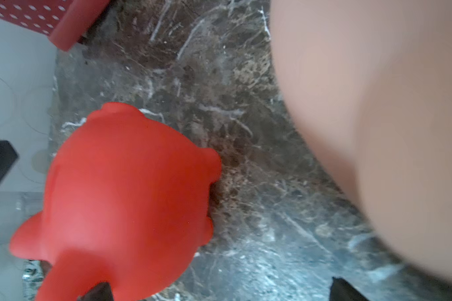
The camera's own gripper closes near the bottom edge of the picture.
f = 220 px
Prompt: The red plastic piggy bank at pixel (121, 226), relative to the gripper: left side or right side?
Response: left

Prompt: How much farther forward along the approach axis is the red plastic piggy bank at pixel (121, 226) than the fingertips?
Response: 0.024 meters

